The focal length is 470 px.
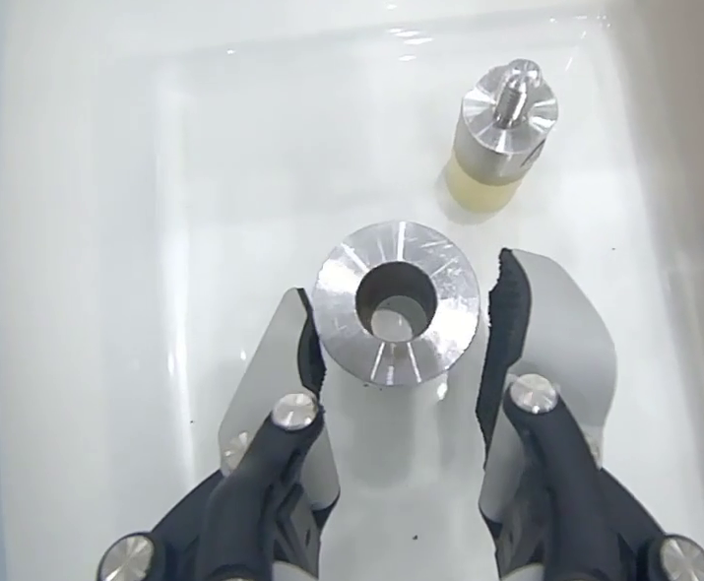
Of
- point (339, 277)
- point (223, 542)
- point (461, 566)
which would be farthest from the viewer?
point (461, 566)

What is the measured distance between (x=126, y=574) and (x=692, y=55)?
175mm

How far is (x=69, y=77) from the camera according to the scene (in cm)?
17.5

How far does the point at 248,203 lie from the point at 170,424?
0.078 m

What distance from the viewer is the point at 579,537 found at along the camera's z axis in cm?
6.1

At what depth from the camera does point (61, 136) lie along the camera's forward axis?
0.579 feet

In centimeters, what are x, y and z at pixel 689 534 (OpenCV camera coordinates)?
(10.8, 7.9, 13.2)

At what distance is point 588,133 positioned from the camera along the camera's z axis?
0.519ft

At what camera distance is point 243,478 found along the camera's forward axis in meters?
0.079

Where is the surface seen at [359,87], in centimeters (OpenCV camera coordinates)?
(0.2, -7.4, 17.3)

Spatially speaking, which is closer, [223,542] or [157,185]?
[223,542]

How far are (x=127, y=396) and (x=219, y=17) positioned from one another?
132mm

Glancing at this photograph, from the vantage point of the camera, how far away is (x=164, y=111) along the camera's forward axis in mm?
181

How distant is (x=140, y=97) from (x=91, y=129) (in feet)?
0.066

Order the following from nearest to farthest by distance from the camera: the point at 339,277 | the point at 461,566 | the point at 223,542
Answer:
the point at 223,542
the point at 339,277
the point at 461,566

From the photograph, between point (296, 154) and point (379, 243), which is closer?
point (379, 243)

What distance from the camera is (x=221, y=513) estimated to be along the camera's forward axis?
7.4cm

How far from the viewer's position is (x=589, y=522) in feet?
0.206

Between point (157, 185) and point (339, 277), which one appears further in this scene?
point (157, 185)

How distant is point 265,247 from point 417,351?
82mm

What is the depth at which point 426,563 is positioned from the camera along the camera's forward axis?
14.7cm

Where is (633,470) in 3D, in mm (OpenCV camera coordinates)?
(91, 60, 140)

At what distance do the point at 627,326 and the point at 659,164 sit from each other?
0.181ft
